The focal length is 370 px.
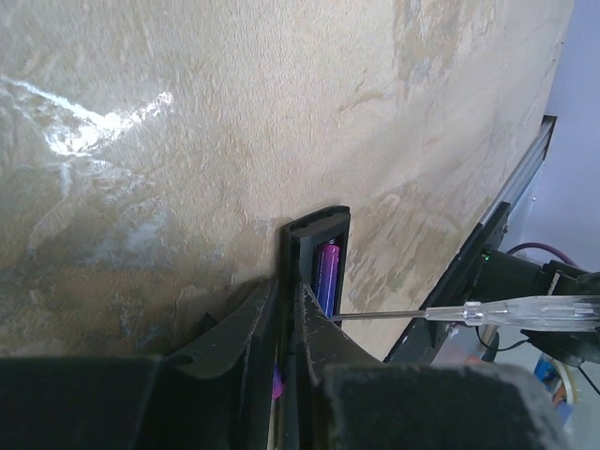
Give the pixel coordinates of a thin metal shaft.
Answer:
(384, 315)

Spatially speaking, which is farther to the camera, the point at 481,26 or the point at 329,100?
the point at 481,26

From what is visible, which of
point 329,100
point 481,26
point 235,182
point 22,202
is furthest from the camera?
point 481,26

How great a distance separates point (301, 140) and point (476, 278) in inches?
13.36

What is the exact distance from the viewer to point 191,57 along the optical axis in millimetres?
94

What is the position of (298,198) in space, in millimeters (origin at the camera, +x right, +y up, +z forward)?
(-3, 12, 148)

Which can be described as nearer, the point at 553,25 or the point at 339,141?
the point at 339,141

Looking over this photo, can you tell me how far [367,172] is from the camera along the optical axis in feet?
0.601

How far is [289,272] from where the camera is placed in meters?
0.149

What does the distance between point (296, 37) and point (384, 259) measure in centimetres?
15.6

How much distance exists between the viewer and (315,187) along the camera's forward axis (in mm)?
154

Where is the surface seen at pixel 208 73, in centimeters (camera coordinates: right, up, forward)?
(-2.7, 4.2, 9.9)

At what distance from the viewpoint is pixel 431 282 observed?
0.346 metres

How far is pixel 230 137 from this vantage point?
0.367 ft

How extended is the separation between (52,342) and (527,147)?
1.834 ft

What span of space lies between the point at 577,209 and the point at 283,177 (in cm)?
66.5

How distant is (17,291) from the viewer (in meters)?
0.081

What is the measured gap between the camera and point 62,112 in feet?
0.251

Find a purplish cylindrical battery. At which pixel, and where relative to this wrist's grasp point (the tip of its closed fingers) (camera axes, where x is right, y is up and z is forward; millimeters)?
(325, 270), offset (17, 6, 10)
